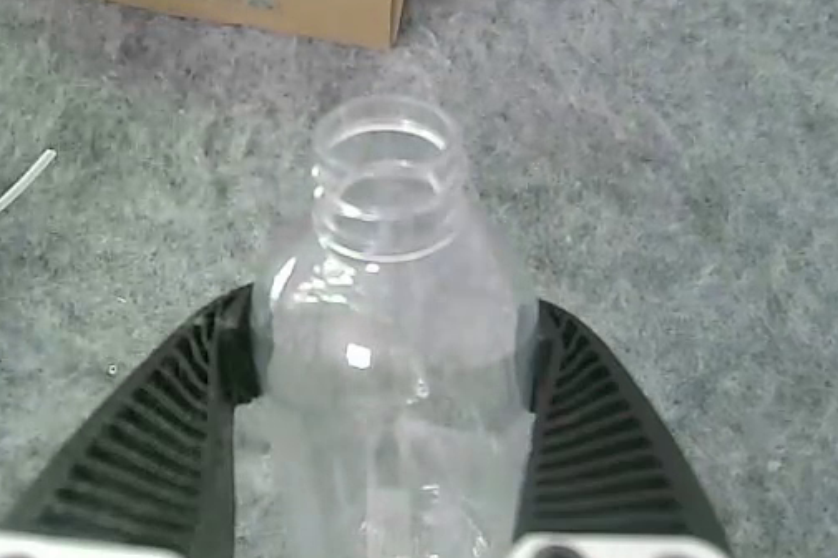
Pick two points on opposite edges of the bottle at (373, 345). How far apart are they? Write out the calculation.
Physical size ≈ 4.7 cm
Endpoints: (256, 345), (531, 345)
Size in pixels = 531 − 256 = 275 px
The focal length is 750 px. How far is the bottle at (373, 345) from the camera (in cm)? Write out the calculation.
Depth = focal length × physical size / size in pixels = 750 × 4.7 / 275 = 12.8 cm
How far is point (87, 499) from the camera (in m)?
0.083
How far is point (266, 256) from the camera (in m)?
0.242
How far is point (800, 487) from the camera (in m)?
0.240
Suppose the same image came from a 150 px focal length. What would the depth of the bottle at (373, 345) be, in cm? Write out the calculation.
Depth = focal length × physical size / size in pixels = 150 × 4.7 / 275 = 2.6 cm
